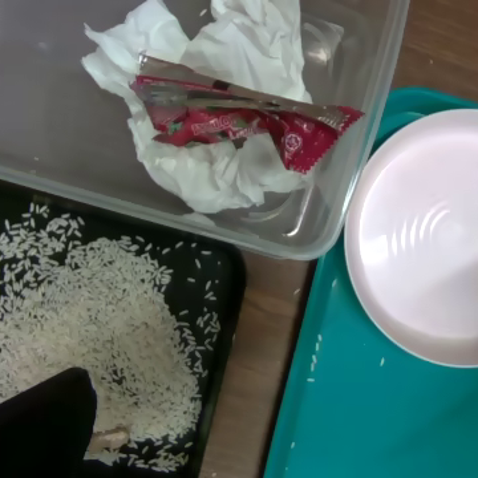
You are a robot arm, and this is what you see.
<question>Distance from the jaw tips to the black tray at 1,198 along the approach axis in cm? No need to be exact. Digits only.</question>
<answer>21</answer>
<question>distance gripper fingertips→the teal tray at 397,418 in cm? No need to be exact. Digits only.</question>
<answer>26</answer>
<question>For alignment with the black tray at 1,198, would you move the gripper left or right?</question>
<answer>left</answer>
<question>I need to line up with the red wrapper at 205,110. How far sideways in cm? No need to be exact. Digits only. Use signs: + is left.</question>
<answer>6</answer>
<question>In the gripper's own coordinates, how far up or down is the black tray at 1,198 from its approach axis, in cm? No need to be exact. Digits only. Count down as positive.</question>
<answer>3</answer>
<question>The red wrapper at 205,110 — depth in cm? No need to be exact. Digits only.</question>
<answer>25</answer>
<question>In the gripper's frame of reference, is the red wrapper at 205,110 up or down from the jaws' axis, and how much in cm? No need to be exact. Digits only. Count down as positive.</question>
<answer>-3</answer>
